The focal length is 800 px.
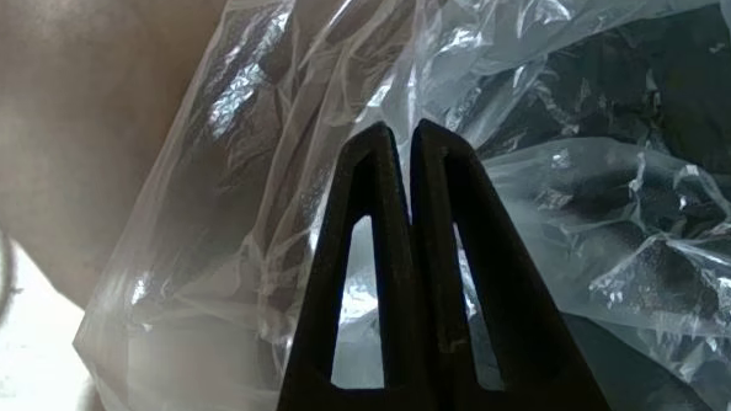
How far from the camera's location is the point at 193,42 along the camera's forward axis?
0.451m

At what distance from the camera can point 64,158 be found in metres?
0.431

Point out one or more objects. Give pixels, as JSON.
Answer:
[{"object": "new bag", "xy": [652, 140]}]

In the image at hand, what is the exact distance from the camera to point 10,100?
0.414 metres

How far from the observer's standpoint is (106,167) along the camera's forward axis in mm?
442

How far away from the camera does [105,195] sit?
444mm

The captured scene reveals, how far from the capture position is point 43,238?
43.3 centimetres
